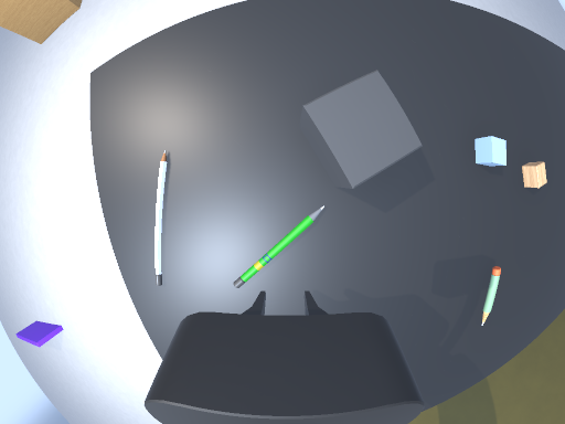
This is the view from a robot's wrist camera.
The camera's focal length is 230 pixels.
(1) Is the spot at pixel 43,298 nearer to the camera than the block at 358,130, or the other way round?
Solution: block at 358,130
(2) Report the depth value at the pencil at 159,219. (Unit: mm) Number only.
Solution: 208
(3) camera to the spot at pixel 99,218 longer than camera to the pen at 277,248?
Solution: yes
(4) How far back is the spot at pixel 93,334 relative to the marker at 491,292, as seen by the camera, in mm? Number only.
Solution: 775
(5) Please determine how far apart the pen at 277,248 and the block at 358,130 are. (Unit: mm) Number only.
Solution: 122
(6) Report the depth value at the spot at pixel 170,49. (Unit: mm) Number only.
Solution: 189
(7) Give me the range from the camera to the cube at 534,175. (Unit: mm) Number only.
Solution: 169
